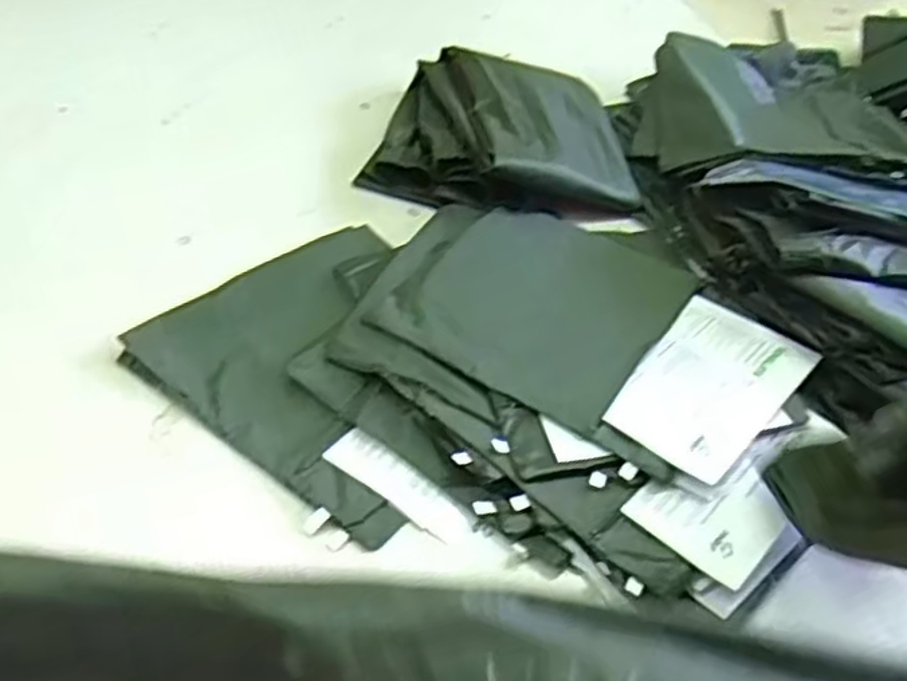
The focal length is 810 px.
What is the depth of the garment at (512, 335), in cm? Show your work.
Edge pixels: (368, 320), (694, 280)
Actual size ~ 31.4 cm
Size in pixels = sqrt((694 - 368)**2 + (320 - 280)**2) = 328 px
Depth = focal length * actual size / size in pixels = 810 * 31.4 / 328 = 77.5 cm
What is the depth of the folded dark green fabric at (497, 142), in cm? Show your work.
Edge pixels: (379, 144), (642, 209)
Actual size ~ 31.9 cm
Size in pixels = sqrt((642 - 379)**2 + (209 - 144)**2) = 271 px
Depth = focal length * actual size / size in pixels = 810 * 31.9 / 271 = 95.3 cm
